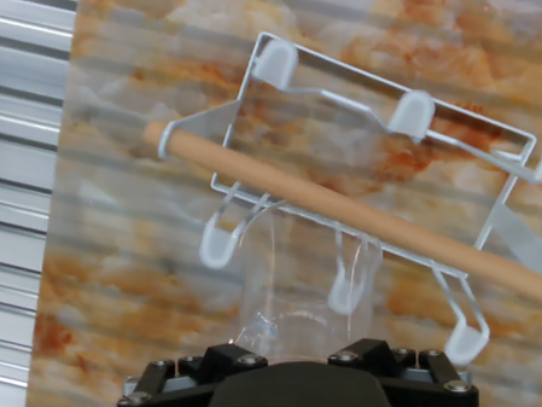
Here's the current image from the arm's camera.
Q1. depth of the surface at (239,100)
A1. Its depth is about 0.448 m.

Q2. Depth estimate for the surface at (356,23), please.
A2. Estimated at 0.431 m.

Q3. Guess how far the surface at (168,151) is from the lens.
A3. About 0.280 m from the camera.

Q4. In three-dimensional space, how far apart are the surface at (109,22) and the surface at (356,23)?
A4. It's about 0.201 m.

Q5. What's the depth of the surface at (109,22) in this frame?
A5. Around 0.456 m.

Q6. Check which of the surface at (465,7) and the surface at (479,355) is farther from the camera.
A6. Looks like the surface at (479,355).

Q7. I'm wondering how far the surface at (479,355) is from the surface at (239,100).
A7. The distance is about 0.313 m.

Q8. Could you work out the distance between the surface at (291,290) and the surface at (465,7)?
A8. 0.261 m

